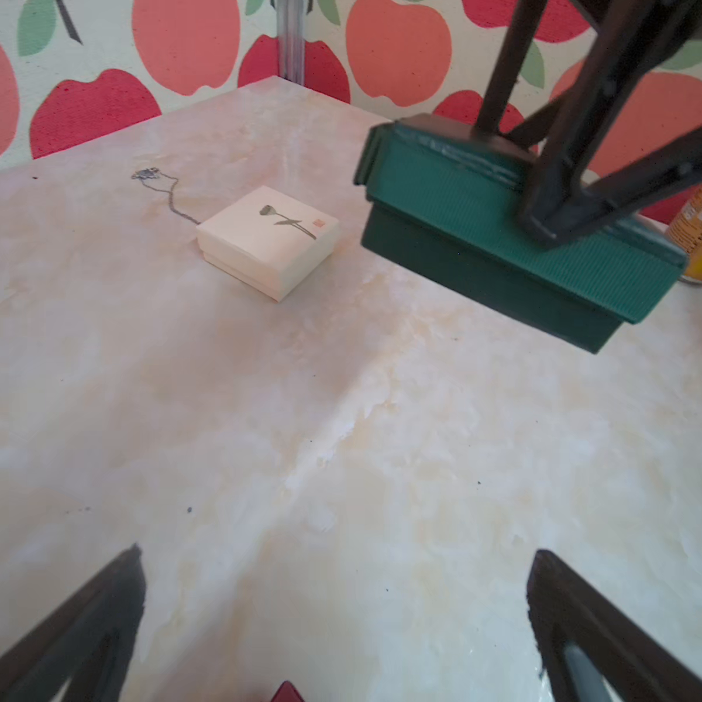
Input: Compute the depth of the cream box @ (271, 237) in camera coordinates. Report lengths in millimetres. Return JSON.
Output: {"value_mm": 328}
Input: What side-to-side motion aligns the claw with the cream box? Report lengths in millimetres. Return JSON. Count right as positive.
Output: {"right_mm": -56}
Input: Would the jaws have to travel up or down in the wrist-cam image to be aimed directly at the cream box? Return JSON.
Output: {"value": "up"}
